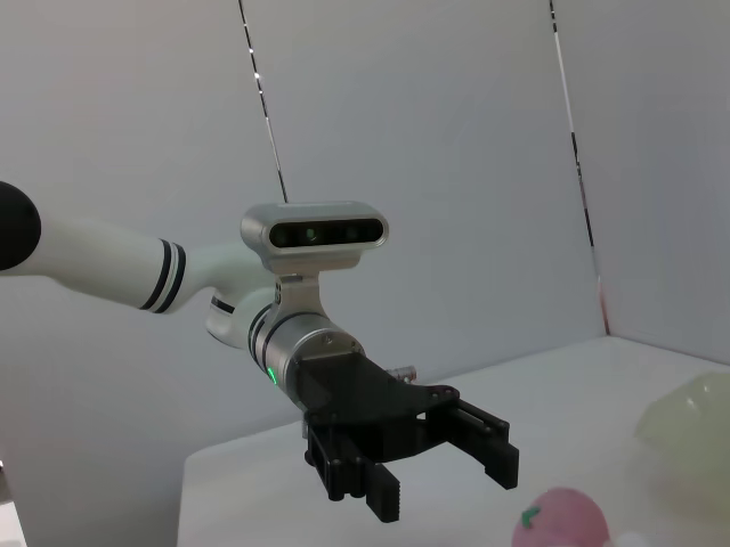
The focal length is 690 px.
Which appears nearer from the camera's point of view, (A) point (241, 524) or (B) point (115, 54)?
(A) point (241, 524)

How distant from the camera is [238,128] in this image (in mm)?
852

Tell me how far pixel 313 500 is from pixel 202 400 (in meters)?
0.294

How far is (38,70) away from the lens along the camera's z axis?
800 mm

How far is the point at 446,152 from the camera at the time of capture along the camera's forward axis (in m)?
0.906

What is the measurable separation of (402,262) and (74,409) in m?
0.444

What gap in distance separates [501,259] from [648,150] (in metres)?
0.232

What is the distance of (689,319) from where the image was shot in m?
0.802

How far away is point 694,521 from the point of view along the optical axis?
0.475 m

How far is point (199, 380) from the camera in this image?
874 millimetres

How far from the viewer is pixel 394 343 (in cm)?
92.3

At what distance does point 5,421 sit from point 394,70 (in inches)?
25.16

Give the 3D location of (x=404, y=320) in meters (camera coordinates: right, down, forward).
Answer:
(0.042, 0.061, 0.922)

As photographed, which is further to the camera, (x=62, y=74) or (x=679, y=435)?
(x=62, y=74)

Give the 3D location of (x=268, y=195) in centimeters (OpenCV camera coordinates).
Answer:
(-13.1, -10.1, 86.8)

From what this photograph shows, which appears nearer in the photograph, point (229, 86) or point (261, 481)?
point (261, 481)

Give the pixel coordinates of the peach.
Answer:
[565, 519]

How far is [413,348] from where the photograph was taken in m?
0.929
